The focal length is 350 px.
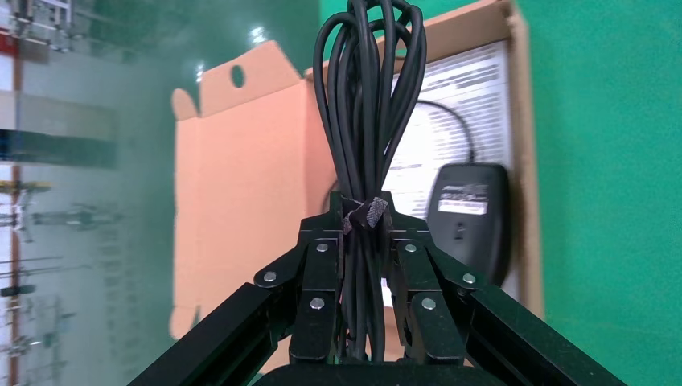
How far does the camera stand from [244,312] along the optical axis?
0.302 ft

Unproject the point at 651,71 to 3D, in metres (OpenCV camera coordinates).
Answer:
(0.170, -0.069, 0.190)

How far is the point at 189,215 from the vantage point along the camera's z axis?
41.9 cm

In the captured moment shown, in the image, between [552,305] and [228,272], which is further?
[228,272]

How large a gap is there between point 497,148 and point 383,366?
20.7 cm

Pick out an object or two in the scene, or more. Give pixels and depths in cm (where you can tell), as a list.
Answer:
- data cable (368,96)
- black mouse (470,219): 22.6 cm
- white leaflet (476,89): 24.8 cm

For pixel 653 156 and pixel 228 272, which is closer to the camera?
pixel 653 156

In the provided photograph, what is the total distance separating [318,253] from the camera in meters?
0.117

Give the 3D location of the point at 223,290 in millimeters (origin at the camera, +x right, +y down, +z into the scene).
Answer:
(-127, 100, 375)

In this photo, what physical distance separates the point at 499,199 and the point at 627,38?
0.114 meters

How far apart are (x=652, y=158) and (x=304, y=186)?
0.230 m

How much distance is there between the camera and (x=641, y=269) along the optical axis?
0.636 feet

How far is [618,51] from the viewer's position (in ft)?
0.655

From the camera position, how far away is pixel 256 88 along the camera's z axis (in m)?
0.340

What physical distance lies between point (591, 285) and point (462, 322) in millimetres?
154

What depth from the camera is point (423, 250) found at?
0.119 metres

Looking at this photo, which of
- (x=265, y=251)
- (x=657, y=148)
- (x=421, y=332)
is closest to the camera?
(x=421, y=332)

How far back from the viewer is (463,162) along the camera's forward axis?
10.01 inches
